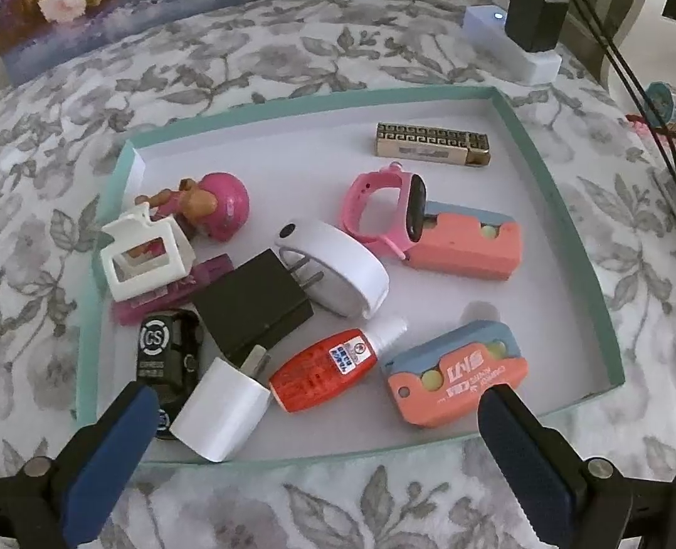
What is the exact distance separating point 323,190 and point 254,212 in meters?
0.049

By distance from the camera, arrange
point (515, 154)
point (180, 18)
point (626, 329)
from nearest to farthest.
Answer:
point (626, 329) → point (515, 154) → point (180, 18)

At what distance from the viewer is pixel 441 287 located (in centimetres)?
21.9

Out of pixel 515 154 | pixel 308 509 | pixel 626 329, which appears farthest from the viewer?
pixel 515 154

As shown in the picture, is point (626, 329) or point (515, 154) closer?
point (626, 329)

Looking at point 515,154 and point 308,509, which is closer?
point 308,509

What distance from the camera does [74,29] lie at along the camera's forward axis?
1.226ft

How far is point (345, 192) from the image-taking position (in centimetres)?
25.3

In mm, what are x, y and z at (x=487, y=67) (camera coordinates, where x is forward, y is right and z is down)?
(320, 150, -202)

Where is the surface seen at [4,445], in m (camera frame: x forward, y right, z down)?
(0.180, -0.240, 0.127)

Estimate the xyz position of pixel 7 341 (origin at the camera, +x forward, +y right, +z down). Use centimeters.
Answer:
(21.7, -25.8, 5.4)

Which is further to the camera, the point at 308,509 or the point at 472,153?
the point at 472,153

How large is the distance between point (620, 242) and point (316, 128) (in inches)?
9.76

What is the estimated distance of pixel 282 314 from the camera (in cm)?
18.7

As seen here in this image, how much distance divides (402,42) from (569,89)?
179 millimetres

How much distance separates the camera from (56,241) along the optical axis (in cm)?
25.5

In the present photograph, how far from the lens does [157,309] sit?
21.3cm

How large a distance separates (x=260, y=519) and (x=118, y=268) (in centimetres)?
16.4

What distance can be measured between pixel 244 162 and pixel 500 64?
0.272 metres

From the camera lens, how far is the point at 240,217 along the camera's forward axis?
223mm

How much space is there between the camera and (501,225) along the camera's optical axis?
21.4 centimetres

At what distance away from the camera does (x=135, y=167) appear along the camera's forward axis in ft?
0.870

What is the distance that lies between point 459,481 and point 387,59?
348 millimetres
